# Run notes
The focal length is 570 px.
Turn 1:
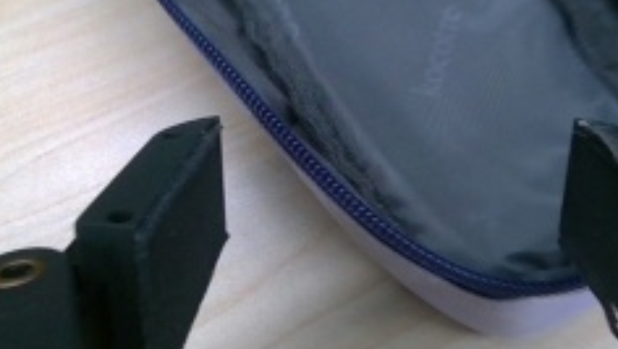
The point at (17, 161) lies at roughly 17 cm from the camera.
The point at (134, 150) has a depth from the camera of 17 cm.
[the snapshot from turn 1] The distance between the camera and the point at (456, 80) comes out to 17 cm.
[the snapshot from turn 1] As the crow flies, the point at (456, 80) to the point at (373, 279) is 7 cm.
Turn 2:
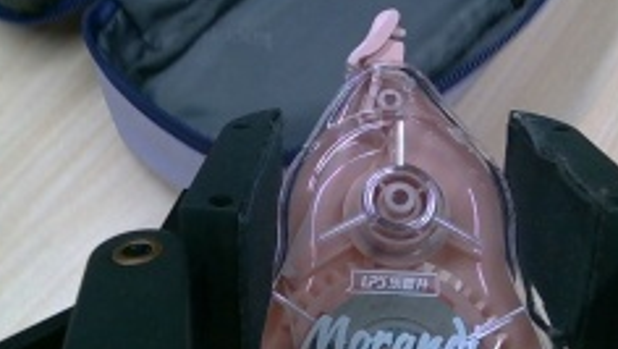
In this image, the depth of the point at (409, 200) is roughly 9 cm.
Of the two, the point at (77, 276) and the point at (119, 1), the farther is the point at (119, 1).
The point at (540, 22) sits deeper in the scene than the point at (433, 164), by 13 cm.
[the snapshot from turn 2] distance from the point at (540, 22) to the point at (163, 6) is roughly 15 cm
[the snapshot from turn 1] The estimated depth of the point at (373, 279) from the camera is 15 cm.
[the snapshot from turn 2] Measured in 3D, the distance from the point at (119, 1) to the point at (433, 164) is 17 cm.
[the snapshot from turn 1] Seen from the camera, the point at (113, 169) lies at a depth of 17 cm.
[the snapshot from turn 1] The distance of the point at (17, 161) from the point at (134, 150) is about 3 cm.
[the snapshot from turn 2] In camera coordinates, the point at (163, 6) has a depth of 23 cm.
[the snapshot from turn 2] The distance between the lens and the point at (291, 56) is 22 cm.
